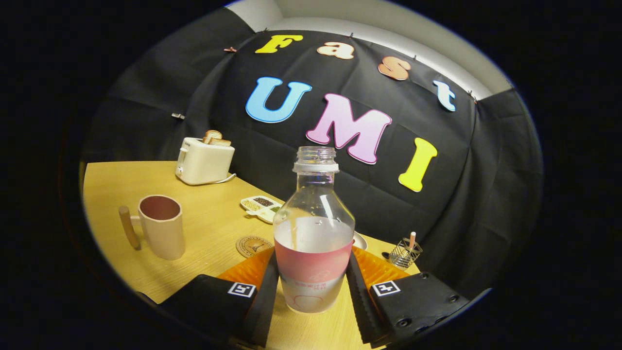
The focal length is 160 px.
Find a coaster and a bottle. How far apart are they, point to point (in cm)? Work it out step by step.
Coaster: at (251, 244), depth ≈ 26.0 cm
Bottle: at (314, 219), depth ≈ 9.5 cm
Difference across the image ≈ 16.2 cm
Depth difference = 26.0 - 9.5 = 16.5 cm
Distance = √(difference across the image² + depth difference²) = √(16.2² + 16.5²) = 23.1 cm
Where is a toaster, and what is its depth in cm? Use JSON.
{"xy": [204, 161], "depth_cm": 43.6}
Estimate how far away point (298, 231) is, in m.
0.094
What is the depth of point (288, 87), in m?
0.685
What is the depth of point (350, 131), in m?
0.673
